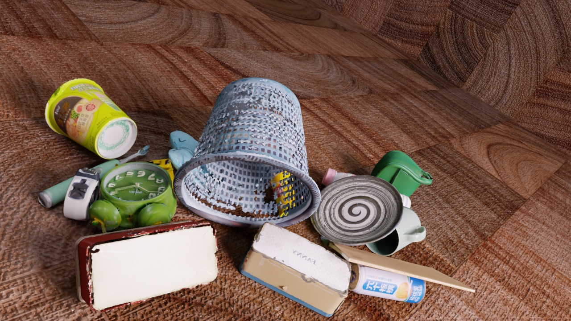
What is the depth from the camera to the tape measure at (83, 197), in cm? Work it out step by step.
Opposite edges: (92, 169), (75, 219)
Physical size across the line of sight ≈ 7.8 cm
Size in pixels = √((92 - 75)² + (219 - 169)²) = 53 px
Focal length ≈ 410 px
Depth = focal length × physical size / size in pixels = 410 × 7.8 / 53 = 60.3 cm
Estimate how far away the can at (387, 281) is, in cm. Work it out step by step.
Opposite edges: (350, 277), (424, 294)
Physical size across the line of sight ≈ 13.3 cm
Size in pixels = √((424 - 350)² + (294 - 277)²) = 76 px
Depth = focal length × physical size / size in pixels = 410 × 13.3 / 76 = 71.8 cm
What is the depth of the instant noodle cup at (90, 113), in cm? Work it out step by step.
Opposite edges: (57, 88), (123, 155)
Physical size across the line of sight ≈ 16.1 cm
Size in pixels = √((123 - 57)² + (155 - 88)²) = 94 px
Depth = focal length × physical size / size in pixels = 410 × 16.1 / 94 = 70.2 cm
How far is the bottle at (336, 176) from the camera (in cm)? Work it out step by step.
Opposite edges: (323, 176), (410, 199)
Physical size across the line of sight ≈ 20.3 cm
Size in pixels = √((410 - 323)² + (199 - 176)²) = 90 px
Depth = focal length × physical size / size in pixels = 410 × 20.3 / 90 = 92.5 cm
